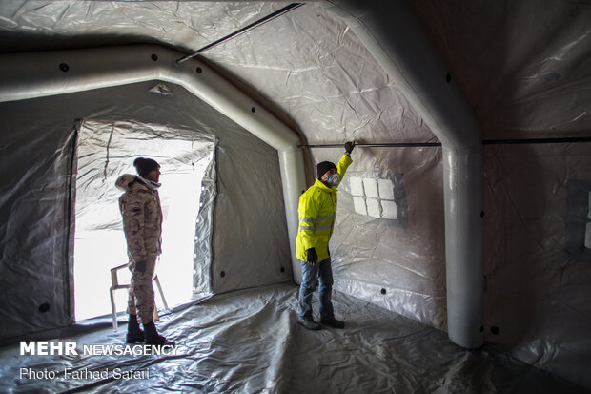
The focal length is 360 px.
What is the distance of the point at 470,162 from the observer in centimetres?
218

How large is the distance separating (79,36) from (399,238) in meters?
2.70

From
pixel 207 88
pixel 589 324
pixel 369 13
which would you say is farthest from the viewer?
pixel 207 88

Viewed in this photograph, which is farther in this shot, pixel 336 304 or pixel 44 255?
pixel 336 304

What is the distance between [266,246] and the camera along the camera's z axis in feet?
12.3

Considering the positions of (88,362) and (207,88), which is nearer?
(88,362)

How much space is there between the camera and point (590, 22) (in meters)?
1.55

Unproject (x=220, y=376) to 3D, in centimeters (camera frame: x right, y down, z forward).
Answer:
(-47, 112, 225)

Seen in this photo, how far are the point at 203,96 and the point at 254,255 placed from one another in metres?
1.62

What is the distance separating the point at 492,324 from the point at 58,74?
3.26 m

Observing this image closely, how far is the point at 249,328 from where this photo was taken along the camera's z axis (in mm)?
2875

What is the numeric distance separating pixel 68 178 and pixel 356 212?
234 cm

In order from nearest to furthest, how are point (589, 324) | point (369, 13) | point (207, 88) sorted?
point (369, 13) < point (589, 324) < point (207, 88)

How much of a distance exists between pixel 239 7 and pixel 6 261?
7.59ft

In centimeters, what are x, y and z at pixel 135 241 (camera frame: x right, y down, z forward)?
(-108, 30, 243)

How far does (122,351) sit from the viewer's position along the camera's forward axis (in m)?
2.53

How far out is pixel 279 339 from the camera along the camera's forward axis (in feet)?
8.71

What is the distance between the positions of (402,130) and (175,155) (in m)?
2.24

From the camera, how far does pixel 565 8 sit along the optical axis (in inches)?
61.5

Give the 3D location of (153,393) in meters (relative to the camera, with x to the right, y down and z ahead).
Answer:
(-0.82, 1.14, 2.08)

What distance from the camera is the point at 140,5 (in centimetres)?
211

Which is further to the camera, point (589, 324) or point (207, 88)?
point (207, 88)

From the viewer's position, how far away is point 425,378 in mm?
2174
